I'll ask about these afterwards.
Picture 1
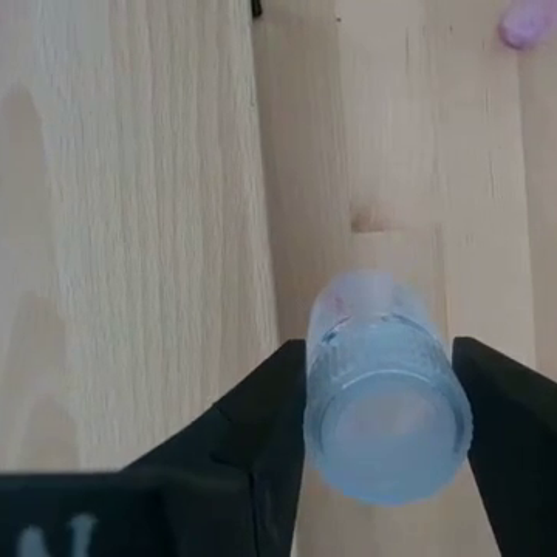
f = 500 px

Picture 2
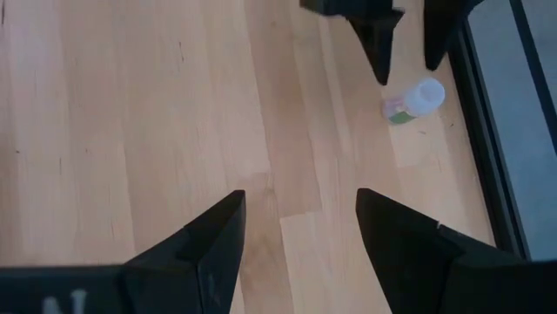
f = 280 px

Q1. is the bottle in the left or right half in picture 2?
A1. right

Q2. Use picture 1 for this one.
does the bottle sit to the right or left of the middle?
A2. right

